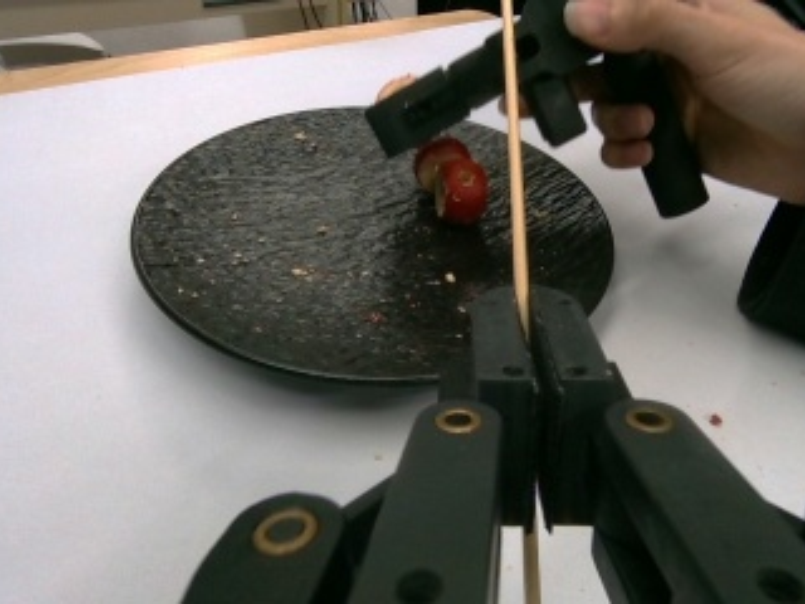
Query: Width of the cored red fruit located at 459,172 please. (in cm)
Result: 2.3 cm
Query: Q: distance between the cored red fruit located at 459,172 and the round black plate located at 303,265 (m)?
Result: 0.082 m
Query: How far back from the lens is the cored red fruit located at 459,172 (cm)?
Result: 25.1 cm
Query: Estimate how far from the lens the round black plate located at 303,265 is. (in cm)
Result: 23.1 cm
